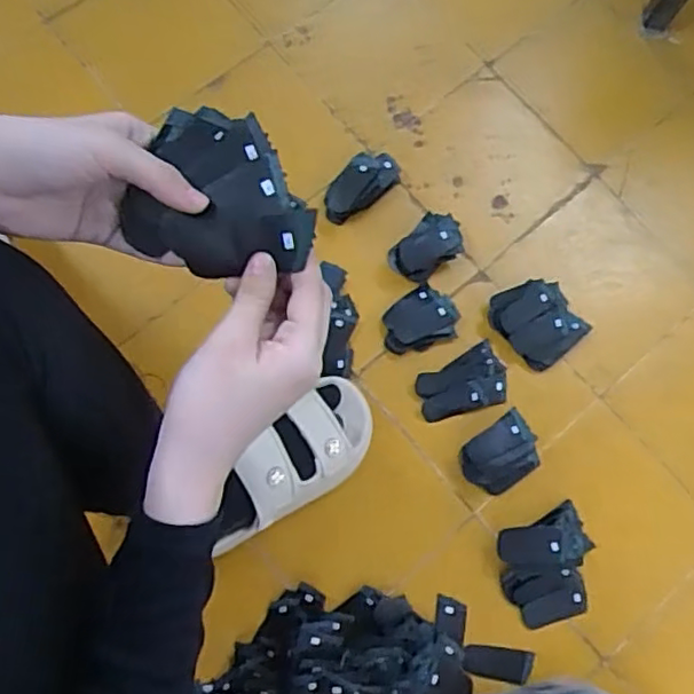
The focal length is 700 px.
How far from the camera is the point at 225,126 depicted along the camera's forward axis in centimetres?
38.1

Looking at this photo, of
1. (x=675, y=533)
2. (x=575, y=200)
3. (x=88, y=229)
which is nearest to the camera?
(x=88, y=229)

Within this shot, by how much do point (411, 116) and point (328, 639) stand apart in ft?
1.964

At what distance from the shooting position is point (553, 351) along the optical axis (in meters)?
0.795

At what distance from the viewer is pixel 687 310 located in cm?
82.9

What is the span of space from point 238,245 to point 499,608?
1.727 feet

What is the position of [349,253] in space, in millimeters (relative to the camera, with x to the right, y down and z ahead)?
(3, -108, 808)

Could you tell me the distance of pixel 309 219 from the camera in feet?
1.255

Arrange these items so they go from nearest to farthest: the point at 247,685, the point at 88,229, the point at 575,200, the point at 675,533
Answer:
the point at 88,229
the point at 247,685
the point at 675,533
the point at 575,200

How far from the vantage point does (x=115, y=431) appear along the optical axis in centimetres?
46.4

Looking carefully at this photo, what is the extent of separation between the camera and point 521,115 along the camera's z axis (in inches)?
34.18

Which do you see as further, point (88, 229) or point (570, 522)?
point (570, 522)

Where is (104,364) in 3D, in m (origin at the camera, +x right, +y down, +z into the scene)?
(-0.150, 0.011, 0.433)

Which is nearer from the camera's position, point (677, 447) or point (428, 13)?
point (677, 447)

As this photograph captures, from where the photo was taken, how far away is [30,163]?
344 millimetres

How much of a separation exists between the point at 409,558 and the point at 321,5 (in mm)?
651

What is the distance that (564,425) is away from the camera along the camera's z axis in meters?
0.786

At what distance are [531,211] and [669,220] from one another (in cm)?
17.4

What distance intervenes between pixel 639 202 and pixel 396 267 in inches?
12.38

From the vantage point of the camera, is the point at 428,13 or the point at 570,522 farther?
the point at 428,13

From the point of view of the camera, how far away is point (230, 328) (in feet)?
1.196

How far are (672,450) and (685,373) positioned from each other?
9.2cm

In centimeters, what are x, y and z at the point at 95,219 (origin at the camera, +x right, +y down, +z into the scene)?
(-13.6, -6.9, 37.9)
